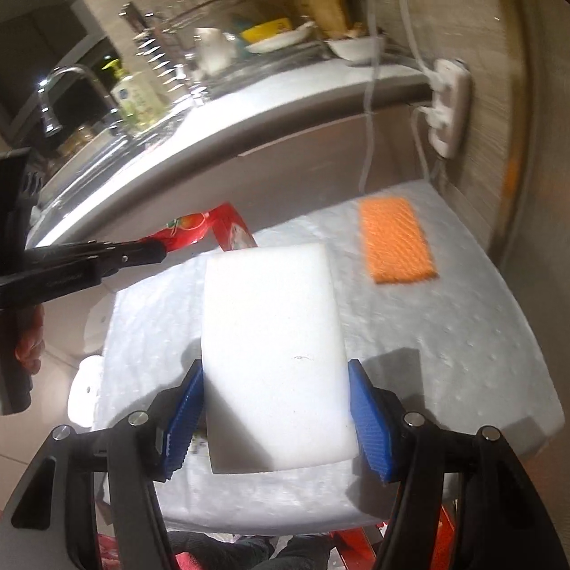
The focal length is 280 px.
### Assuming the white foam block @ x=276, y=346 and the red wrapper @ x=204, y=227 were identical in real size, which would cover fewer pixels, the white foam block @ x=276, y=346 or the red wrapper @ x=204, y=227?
the red wrapper

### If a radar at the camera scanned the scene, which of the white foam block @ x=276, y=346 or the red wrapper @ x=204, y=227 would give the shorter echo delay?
the white foam block

